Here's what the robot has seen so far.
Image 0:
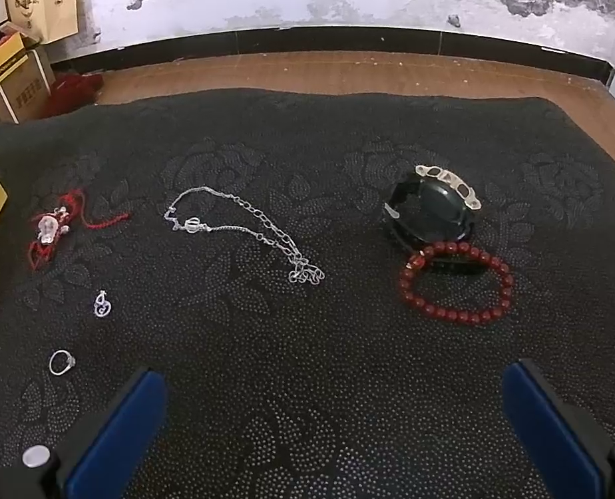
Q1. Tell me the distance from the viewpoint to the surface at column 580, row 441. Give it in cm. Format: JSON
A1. {"estimate_cm": 6.5}

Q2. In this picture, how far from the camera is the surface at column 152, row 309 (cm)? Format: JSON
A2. {"estimate_cm": 26.5}

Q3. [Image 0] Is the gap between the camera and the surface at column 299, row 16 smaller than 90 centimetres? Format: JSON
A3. {"estimate": false}

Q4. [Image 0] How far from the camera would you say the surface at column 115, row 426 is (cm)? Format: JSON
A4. {"estimate_cm": 8.2}

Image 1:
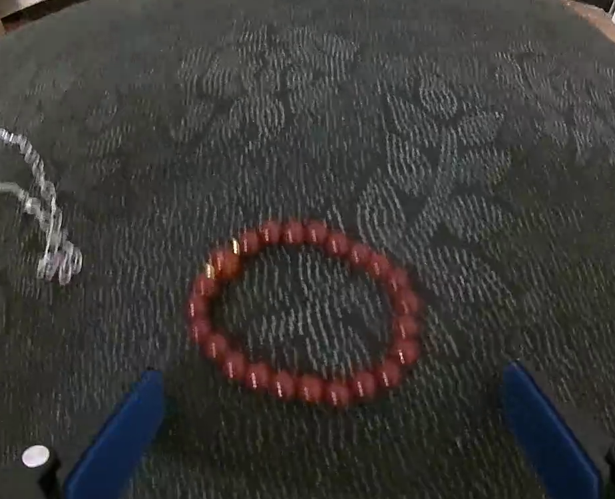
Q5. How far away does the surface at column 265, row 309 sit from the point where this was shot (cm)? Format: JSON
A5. {"estimate_cm": 12.5}

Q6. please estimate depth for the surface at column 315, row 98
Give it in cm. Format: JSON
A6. {"estimate_cm": 17.2}

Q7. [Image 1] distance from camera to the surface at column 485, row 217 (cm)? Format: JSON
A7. {"estimate_cm": 13.6}

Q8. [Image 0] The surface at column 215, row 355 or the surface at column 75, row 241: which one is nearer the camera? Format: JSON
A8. {"estimate": "surface at column 215, row 355"}

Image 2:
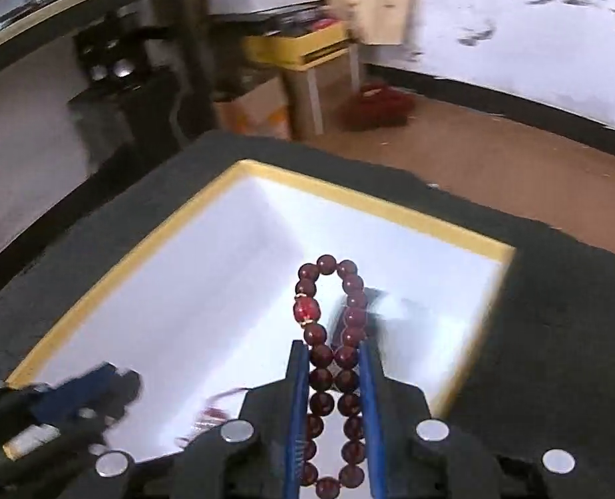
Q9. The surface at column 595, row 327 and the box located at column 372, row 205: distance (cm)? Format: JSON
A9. {"estimate_cm": 24.0}

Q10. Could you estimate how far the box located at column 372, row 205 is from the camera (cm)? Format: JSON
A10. {"estimate_cm": 30.5}

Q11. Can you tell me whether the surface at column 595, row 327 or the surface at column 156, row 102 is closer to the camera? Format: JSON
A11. {"estimate": "surface at column 595, row 327"}

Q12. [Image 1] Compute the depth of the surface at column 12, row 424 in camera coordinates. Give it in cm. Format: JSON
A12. {"estimate_cm": 10.8}

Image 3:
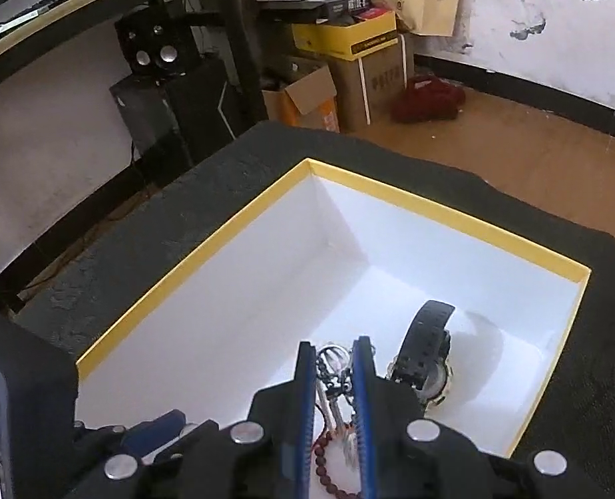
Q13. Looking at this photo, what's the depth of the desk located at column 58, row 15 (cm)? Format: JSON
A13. {"estimate_cm": 52.6}

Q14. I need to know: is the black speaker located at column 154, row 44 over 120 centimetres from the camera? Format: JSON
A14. {"estimate": false}

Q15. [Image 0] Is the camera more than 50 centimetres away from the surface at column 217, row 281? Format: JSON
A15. {"estimate": false}

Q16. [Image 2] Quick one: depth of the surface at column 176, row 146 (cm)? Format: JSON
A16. {"estimate_cm": 113.4}

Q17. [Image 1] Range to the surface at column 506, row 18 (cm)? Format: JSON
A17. {"estimate_cm": 21.3}

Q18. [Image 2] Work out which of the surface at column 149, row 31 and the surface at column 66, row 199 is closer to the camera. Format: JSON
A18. {"estimate": "surface at column 149, row 31"}

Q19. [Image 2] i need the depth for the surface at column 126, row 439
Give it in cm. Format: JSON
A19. {"estimate_cm": 29.9}

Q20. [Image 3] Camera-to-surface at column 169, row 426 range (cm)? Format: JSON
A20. {"estimate_cm": 23.0}

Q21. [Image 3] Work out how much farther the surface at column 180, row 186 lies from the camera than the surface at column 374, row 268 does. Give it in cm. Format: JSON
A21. {"estimate_cm": 17.0}

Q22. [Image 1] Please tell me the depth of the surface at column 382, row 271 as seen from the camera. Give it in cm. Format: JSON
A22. {"estimate_cm": 12.5}

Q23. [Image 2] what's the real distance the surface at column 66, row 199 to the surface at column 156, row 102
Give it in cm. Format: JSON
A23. {"estimate_cm": 54.0}

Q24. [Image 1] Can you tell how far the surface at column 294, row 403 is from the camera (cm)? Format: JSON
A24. {"estimate_cm": 11.0}

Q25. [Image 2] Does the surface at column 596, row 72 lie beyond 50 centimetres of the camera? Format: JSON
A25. {"estimate": true}

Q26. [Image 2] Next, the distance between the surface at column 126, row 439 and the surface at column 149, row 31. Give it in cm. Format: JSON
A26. {"estimate_cm": 100.4}

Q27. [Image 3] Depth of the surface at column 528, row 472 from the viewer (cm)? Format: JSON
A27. {"estimate_cm": 6.2}

